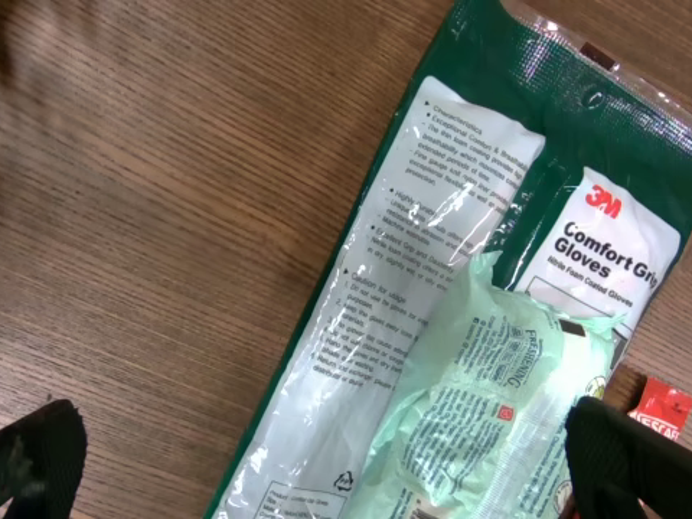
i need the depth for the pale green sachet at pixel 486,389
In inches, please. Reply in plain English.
From the viewpoint of this photo, the pale green sachet at pixel 486,389 is 6.0 in away.

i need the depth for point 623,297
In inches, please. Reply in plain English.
From the viewpoint of this photo, point 623,297 is 7.5 in away.

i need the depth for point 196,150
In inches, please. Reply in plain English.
From the viewpoint of this photo, point 196,150 is 6.7 in away.

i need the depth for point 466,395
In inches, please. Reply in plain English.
From the viewpoint of this photo, point 466,395 is 6.1 in away.

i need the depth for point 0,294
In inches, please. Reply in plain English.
From the viewpoint of this photo, point 0,294 is 6.4 in away.

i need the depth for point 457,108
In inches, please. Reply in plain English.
From the viewpoint of this photo, point 457,108 is 7.1 in away.

